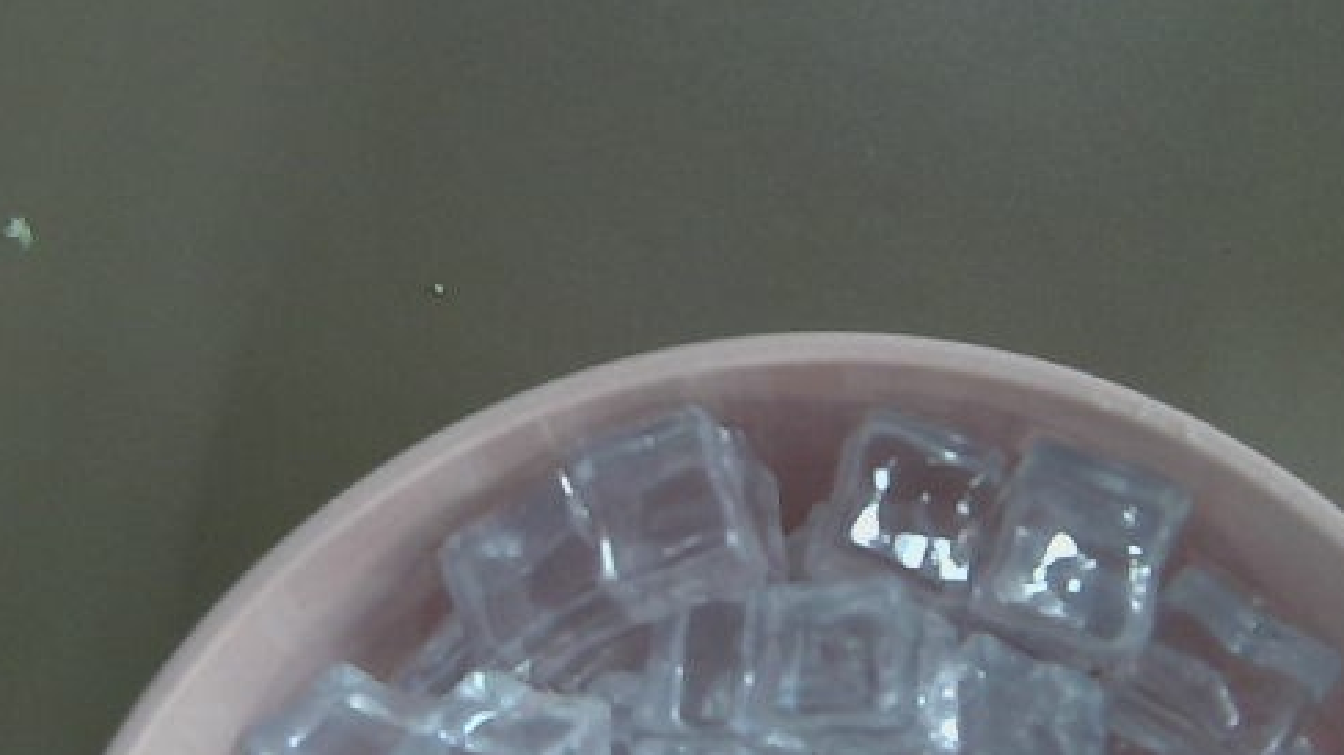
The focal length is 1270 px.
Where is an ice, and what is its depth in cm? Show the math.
Location: (1072, 560)
Edges: (996, 532), (1154, 582)
Apparent span = √((1154 - 996)² + (582 - 532)²) = 166 px
Physical span ≈ 2.1 cm
Distance = focal length × physical span / apparent span = 1270 × 2.1 / 166 = 16.1 cm
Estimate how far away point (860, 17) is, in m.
0.25
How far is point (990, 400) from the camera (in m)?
0.17
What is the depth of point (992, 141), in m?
0.25
